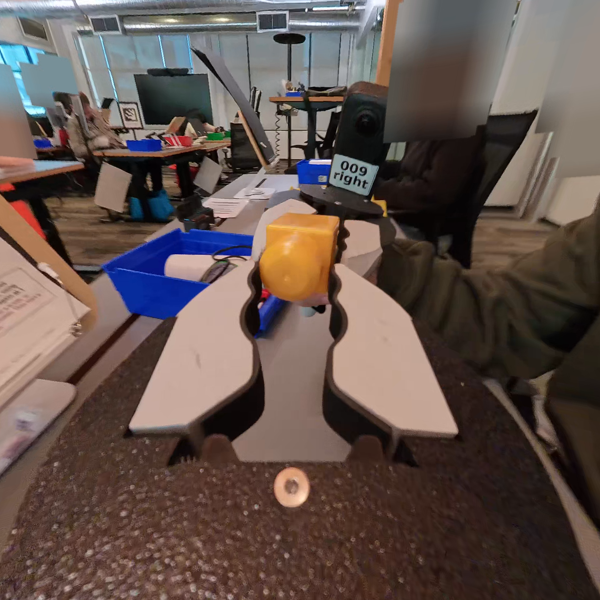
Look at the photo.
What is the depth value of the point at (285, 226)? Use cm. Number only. 13.0
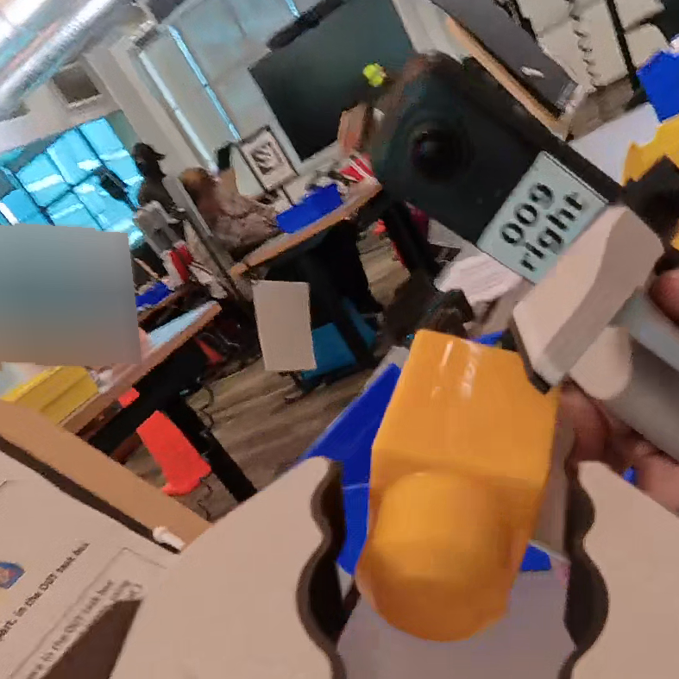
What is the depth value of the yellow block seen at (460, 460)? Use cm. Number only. 12.0
